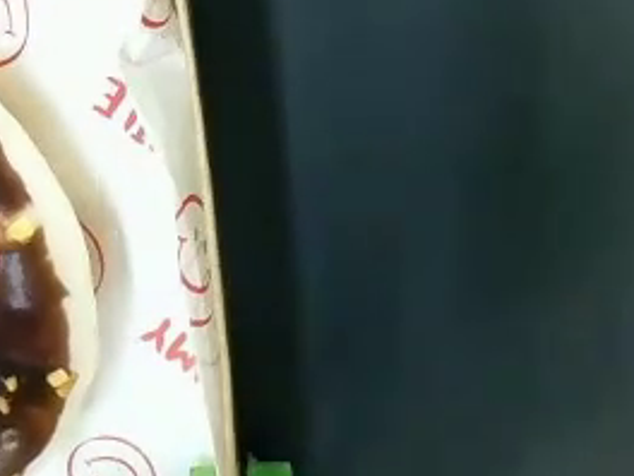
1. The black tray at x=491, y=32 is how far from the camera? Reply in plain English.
It's about 13.0 centimeters away.
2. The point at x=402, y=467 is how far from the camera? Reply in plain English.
It's about 15.9 centimeters away.
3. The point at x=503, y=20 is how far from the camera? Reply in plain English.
It's about 12.9 centimeters away.
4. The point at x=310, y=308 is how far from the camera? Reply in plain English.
It's about 14.9 centimeters away.
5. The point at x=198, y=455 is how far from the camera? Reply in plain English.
It's about 15.1 centimeters away.
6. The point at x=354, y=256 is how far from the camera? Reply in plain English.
It's about 14.5 centimeters away.
